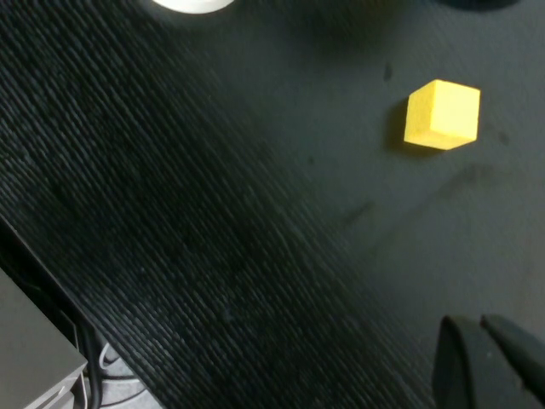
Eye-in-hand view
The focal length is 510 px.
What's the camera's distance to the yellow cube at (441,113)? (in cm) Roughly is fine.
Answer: Roughly 34 centimetres.
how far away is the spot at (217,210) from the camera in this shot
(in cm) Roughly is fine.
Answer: Roughly 33 centimetres.
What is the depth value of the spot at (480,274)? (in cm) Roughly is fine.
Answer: Roughly 38 centimetres.
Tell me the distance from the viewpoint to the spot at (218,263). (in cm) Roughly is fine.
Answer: Roughly 32 centimetres.
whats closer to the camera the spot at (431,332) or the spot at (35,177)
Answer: The spot at (35,177).
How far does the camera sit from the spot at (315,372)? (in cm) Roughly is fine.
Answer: Roughly 34 centimetres.
